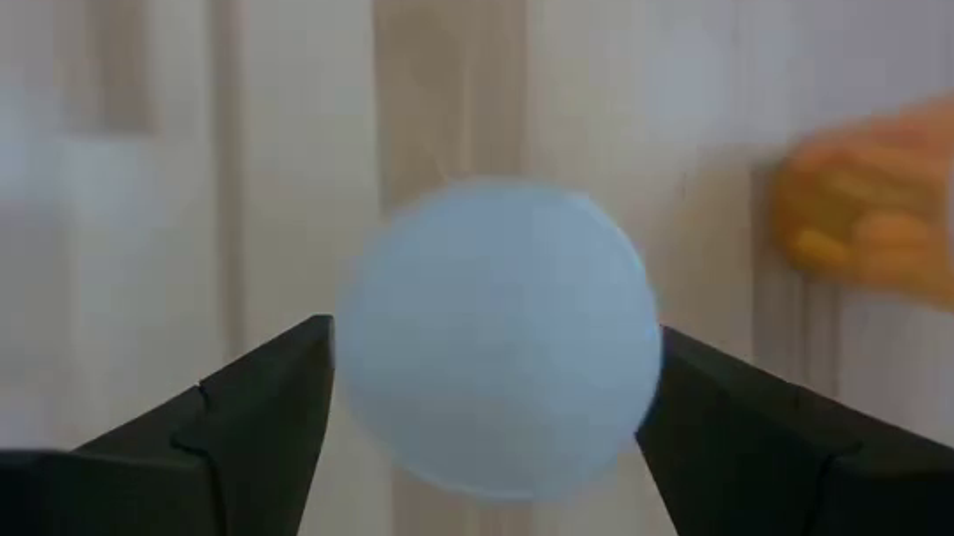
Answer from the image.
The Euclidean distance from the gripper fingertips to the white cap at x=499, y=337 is 25 mm.
